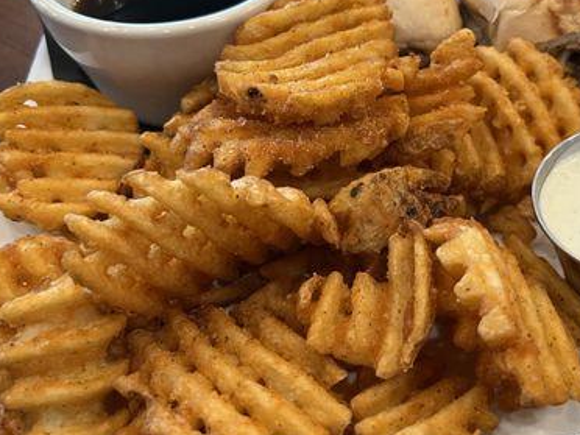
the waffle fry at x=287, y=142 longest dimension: 6.9 centimetres
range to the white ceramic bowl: 37.7 centimetres
